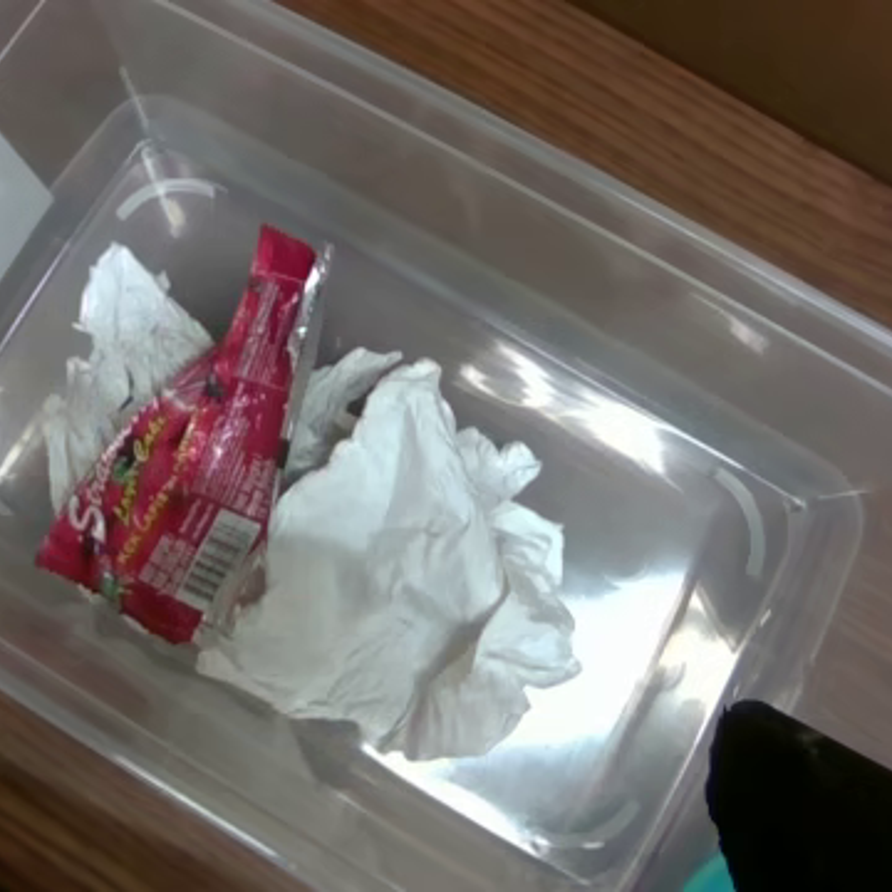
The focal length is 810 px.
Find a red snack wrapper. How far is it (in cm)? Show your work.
Pixel: (159, 531)
Endpoints: (159, 394), (277, 480)
Apparent span = sqrt((277 - 159)**2 + (480 - 394)**2) = 146 px
Physical span ~ 5.0 cm
Depth = focal length * physical span / apparent span = 810 * 5.0 / 146 = 27.7 cm
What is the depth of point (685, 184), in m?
0.316
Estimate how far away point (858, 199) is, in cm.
31.4
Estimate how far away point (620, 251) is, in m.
0.234
